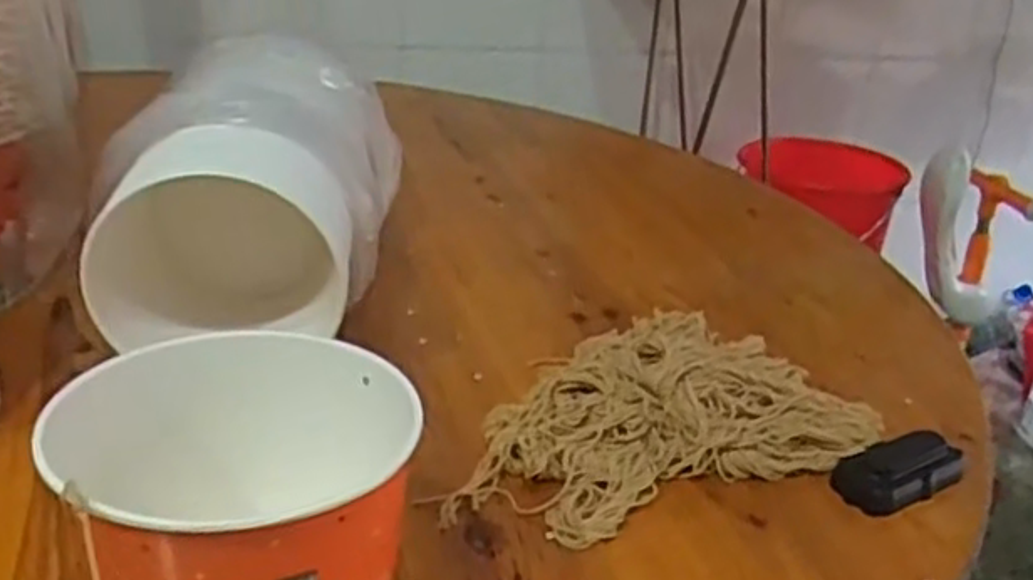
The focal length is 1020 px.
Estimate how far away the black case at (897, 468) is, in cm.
73.1
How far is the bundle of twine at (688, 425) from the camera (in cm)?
75.3
